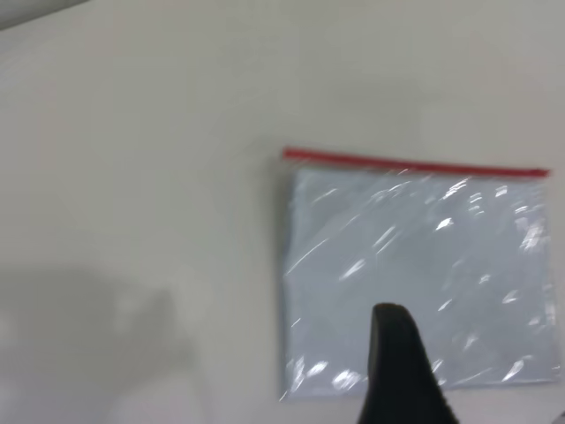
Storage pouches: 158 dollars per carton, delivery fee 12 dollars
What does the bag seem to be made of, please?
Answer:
It seems to be made of thin, shiny, see-through plastic.
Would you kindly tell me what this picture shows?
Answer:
It shows a shiny, see-through bag with a red top edge lying on a plain pale surface, with a dark, rounded gripper finger reaching in from the bottom and a soft shadow at the lower left.
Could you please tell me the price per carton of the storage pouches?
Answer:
The storage pouches cost 158 dollars per carton.
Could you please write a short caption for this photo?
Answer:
A clear plastic bag with a red strip along its top edge lies on a pale surface.
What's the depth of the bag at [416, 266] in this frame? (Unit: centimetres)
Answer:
50.4
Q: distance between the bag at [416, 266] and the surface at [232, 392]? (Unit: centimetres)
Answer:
20.2
